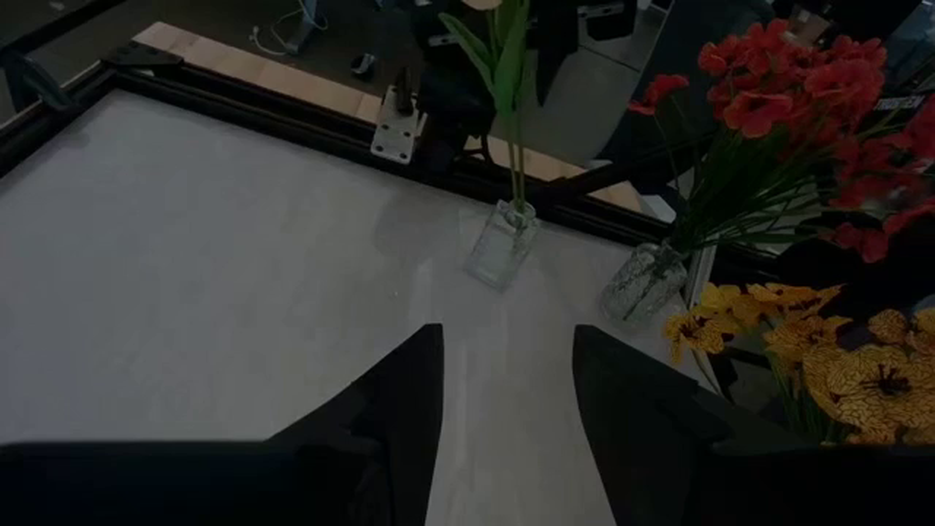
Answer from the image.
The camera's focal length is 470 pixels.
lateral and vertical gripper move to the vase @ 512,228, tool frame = 0.030 m to the right / 0.071 m down.
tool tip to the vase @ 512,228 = 0.374 m.
